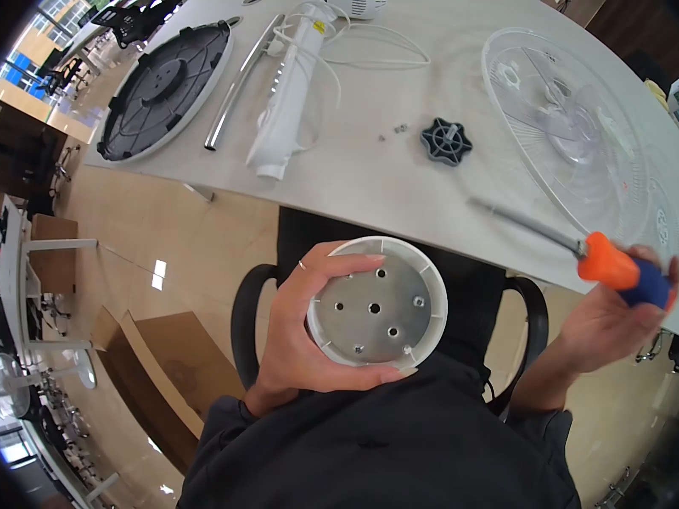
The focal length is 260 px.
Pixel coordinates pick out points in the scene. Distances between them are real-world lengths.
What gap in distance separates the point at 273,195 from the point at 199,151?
18.3 centimetres

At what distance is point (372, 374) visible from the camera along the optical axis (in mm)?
163

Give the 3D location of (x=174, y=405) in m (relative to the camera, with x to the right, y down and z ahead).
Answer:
(-0.554, 0.495, 0.625)

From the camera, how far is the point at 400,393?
29.7 centimetres

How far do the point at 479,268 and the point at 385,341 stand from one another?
33.7cm

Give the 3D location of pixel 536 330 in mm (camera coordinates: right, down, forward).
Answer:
(383, 148, 386)

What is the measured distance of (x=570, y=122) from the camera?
26.9 cm

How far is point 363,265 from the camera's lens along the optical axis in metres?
0.180

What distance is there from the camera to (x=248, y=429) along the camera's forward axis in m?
0.228

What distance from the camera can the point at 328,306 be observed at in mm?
196

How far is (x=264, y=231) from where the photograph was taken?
46.96 inches

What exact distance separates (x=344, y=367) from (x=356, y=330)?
0.030m

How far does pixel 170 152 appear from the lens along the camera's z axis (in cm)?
40.4

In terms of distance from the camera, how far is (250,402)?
0.981ft

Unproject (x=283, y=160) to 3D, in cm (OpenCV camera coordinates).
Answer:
(-7.5, -12.5, 32.5)

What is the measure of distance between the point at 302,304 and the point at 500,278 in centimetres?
45.9

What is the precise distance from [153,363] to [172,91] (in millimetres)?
783
